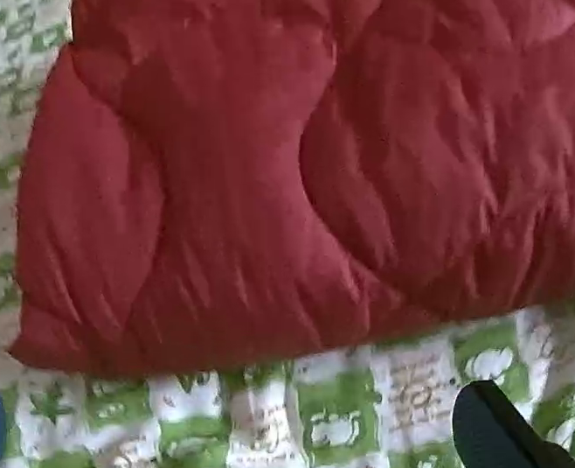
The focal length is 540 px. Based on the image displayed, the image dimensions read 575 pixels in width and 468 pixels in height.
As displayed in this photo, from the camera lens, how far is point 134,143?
9.68 inches

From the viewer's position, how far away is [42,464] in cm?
25.0

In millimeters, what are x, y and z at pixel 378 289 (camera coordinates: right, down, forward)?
(37, 22, 216)

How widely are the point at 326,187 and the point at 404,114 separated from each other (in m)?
0.05

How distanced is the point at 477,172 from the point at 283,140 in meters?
0.08

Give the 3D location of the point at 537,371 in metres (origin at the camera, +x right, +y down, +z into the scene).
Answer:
(0.131, 0.070, 0.253)

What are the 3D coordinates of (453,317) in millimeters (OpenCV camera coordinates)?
(76, 38, 236)

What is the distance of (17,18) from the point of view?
512 millimetres

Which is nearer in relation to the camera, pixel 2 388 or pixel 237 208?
pixel 237 208

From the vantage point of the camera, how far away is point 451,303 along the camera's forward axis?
0.739 ft

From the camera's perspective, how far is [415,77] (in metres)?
0.23

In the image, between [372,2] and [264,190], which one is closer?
[264,190]

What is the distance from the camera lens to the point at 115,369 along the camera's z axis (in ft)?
0.77

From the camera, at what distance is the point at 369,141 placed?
218 mm

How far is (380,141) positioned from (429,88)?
35mm

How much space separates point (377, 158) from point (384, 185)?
0.039 ft

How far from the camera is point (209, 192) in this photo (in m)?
0.22

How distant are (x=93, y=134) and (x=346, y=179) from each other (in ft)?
0.43

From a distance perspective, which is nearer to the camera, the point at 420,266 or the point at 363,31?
the point at 420,266

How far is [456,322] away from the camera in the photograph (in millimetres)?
241
